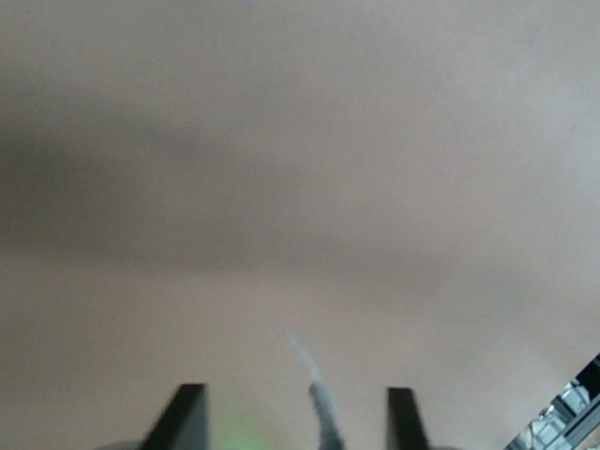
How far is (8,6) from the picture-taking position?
314mm

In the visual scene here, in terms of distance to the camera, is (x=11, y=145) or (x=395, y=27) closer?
(x=11, y=145)

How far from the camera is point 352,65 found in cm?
44.4

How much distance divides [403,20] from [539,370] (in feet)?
2.913

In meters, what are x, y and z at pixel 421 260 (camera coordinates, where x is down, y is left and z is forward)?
(0.041, -0.139, 0.657)

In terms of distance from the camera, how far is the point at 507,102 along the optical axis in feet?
1.834

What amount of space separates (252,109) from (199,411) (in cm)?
30.1

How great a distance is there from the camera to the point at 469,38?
18.98 inches

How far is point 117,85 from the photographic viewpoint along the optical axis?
0.369 metres

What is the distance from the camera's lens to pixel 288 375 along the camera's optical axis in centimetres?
66.9

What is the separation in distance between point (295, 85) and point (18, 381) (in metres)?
0.327

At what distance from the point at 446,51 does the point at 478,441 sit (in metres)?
0.962

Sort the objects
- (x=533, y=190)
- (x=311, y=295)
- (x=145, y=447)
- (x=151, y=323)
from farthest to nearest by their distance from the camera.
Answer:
(x=533, y=190), (x=311, y=295), (x=151, y=323), (x=145, y=447)

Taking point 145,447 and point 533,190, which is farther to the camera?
point 533,190

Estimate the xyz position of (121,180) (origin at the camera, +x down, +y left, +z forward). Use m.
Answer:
(-0.032, 0.124, 0.413)

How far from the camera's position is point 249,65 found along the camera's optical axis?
403 millimetres

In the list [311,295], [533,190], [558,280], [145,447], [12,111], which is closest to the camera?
[145,447]

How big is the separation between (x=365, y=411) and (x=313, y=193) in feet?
1.454

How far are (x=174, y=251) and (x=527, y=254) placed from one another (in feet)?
1.676

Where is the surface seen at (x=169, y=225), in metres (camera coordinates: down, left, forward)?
(0.000, 0.100, 0.457)

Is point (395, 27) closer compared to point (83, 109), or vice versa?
point (83, 109)

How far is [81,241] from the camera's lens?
0.429 meters

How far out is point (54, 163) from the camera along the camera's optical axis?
0.382 m
